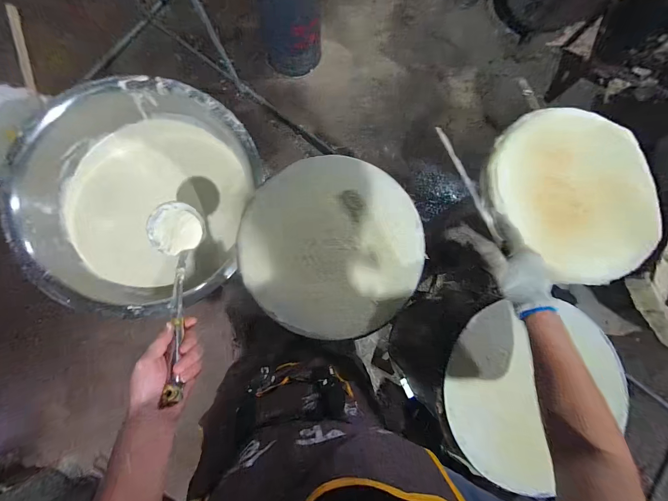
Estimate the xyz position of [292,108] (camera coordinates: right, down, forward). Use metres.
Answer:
(-0.248, -0.851, 1.757)

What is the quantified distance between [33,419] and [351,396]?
166.5cm

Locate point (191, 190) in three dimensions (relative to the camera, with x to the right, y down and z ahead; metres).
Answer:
(-0.386, -0.163, 0.792)

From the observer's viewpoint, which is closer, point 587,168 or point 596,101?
point 587,168

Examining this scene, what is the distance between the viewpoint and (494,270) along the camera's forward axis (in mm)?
509

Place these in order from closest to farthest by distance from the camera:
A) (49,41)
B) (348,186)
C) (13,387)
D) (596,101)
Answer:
1. (348,186)
2. (13,387)
3. (49,41)
4. (596,101)

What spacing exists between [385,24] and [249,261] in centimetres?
191.4

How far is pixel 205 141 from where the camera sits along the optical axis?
2.600 ft

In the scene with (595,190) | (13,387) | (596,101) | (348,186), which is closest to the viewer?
(348,186)

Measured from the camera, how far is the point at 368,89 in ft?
5.380

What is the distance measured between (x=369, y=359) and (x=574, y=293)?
0.924m

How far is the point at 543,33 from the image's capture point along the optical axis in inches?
62.43

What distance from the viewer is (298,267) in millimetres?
610

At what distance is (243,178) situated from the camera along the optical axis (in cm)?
79.5

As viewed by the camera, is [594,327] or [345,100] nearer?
[594,327]

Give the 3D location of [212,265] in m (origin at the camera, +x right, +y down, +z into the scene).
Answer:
(-0.324, 0.039, 0.777)

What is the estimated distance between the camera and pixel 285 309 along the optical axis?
60.5 centimetres

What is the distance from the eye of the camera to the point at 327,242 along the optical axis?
618 millimetres

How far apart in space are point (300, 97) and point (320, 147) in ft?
1.391

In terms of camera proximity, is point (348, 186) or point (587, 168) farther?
point (587, 168)

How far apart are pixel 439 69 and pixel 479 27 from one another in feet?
1.207

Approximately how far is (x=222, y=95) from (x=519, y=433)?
1.809 metres

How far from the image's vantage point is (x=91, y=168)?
765 mm
